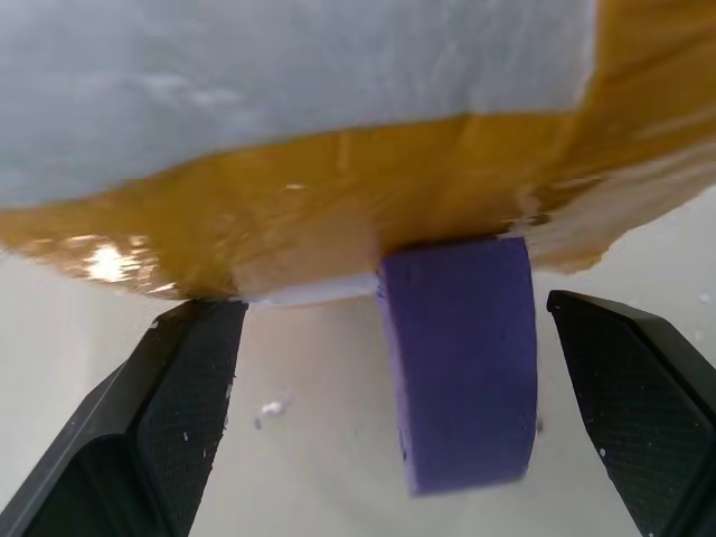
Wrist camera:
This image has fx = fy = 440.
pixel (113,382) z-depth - 0.07 m
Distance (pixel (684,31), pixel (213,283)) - 0.08 m
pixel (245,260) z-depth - 0.07 m
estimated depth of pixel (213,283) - 0.08 m
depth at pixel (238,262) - 0.07 m
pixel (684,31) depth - 0.04 m
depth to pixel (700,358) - 0.07 m
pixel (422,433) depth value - 0.08 m
